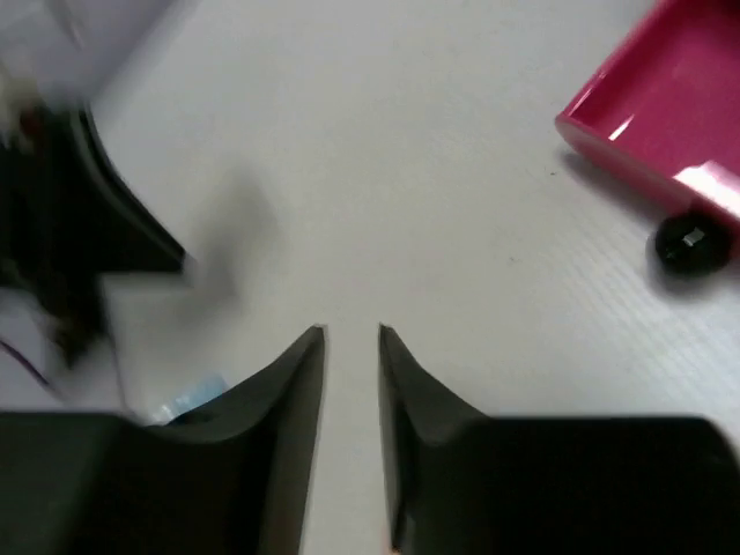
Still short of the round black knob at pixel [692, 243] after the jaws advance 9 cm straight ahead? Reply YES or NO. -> NO
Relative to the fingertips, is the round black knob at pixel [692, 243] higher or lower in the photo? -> higher
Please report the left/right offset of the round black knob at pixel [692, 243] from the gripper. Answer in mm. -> right: 142 mm
